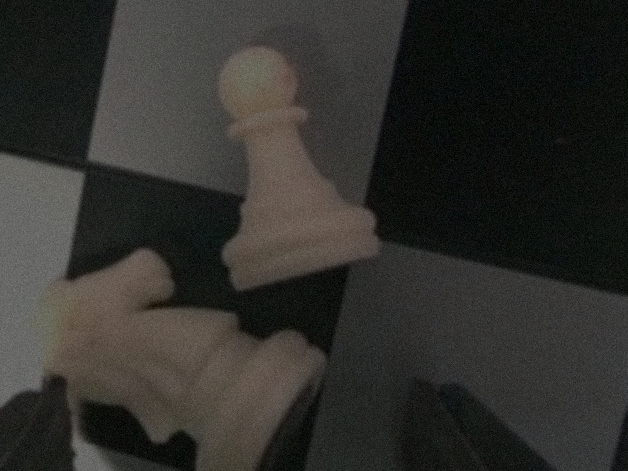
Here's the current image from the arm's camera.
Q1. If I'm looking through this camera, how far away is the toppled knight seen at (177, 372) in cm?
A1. 9.1

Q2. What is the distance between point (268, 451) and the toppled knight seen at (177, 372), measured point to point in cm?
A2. 1.3

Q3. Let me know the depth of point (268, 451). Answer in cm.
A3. 9.5

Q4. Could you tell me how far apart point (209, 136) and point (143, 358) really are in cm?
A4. 2.5

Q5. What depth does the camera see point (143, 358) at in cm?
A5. 9.2

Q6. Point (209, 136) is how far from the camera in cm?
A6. 9.8

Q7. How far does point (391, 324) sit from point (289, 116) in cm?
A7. 2.6

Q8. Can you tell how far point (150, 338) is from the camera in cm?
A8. 9.3

